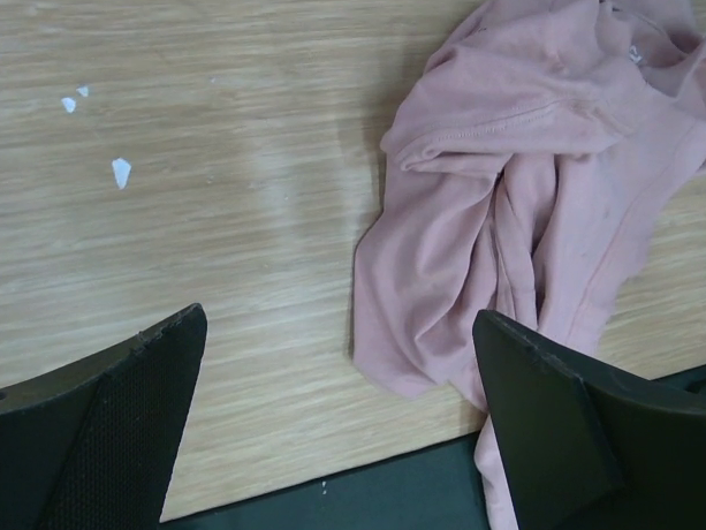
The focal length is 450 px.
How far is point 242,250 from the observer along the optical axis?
27.1cm

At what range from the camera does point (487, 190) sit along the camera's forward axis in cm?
25.0

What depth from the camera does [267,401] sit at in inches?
11.55

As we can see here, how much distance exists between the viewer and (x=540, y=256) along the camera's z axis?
273 millimetres

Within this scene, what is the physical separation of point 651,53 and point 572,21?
0.114 m

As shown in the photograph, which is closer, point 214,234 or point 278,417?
point 214,234

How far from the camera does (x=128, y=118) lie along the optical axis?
242mm

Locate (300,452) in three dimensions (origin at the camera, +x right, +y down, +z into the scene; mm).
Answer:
(-36, 127, 306)

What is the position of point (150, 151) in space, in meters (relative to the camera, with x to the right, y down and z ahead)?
(-0.112, -0.063, 0.248)

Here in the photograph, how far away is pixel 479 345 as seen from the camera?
149 millimetres

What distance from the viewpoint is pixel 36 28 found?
8.81 inches

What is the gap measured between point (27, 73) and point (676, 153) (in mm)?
396

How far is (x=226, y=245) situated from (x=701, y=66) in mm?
344

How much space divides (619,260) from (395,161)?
0.179m

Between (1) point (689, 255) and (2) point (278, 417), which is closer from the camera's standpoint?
(2) point (278, 417)

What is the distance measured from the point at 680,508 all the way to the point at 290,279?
0.772 feet

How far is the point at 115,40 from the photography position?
0.766 ft

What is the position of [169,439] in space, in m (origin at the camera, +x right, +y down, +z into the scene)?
(-0.049, 0.046, 0.119)

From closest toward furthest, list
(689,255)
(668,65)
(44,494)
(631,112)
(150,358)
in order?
(44,494)
(150,358)
(631,112)
(668,65)
(689,255)

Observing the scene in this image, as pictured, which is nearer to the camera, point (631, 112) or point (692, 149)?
point (631, 112)

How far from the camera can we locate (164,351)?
0.379ft

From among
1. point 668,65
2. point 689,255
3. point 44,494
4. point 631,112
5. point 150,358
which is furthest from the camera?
point 689,255

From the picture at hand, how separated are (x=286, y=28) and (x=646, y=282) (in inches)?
12.82
